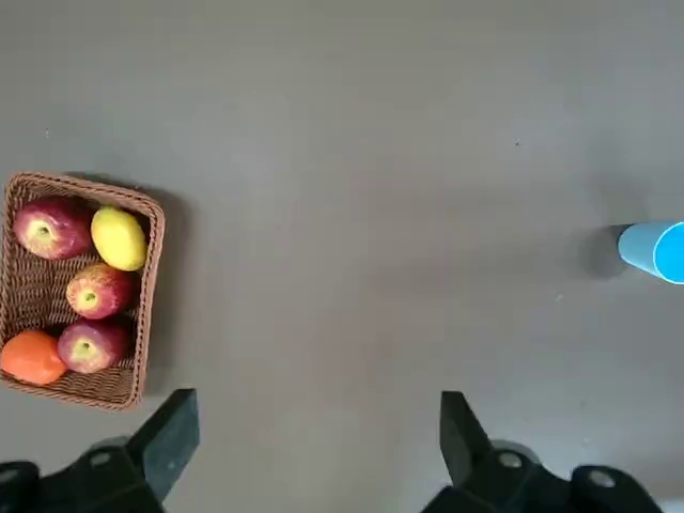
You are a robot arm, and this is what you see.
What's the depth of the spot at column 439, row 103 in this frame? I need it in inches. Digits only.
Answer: 21.2
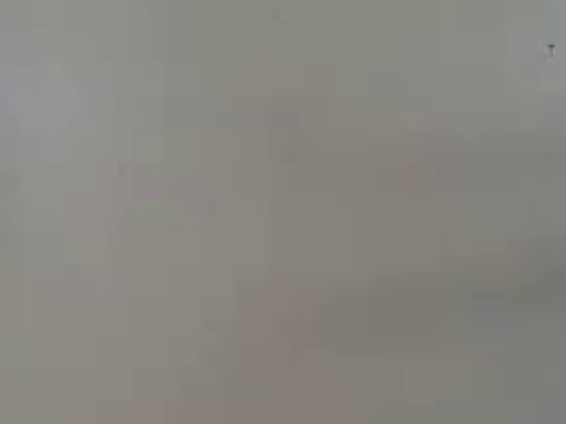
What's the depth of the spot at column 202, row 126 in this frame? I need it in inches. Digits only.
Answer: 22.4
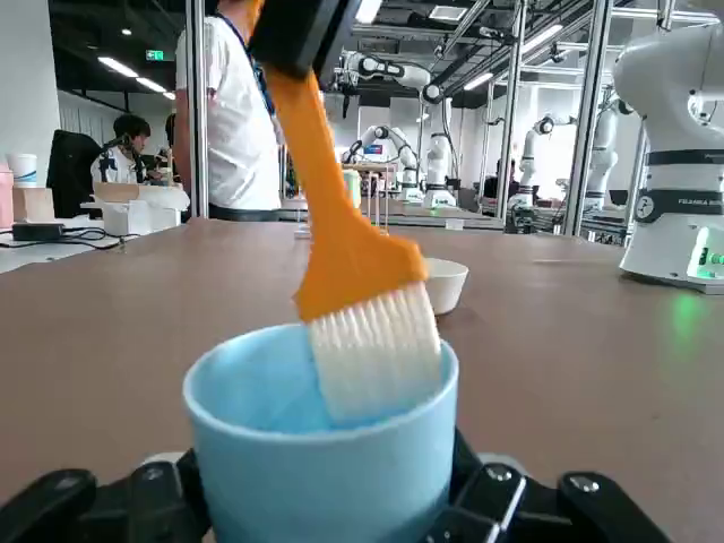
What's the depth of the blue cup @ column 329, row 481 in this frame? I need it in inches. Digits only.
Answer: 3.3
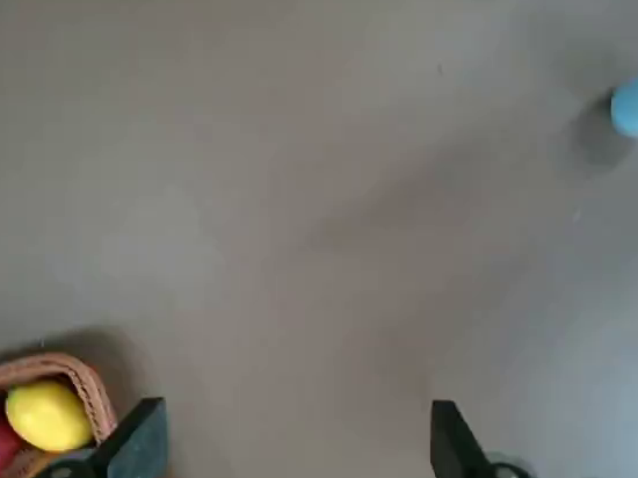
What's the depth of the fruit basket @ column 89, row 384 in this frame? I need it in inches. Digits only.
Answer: 17.1
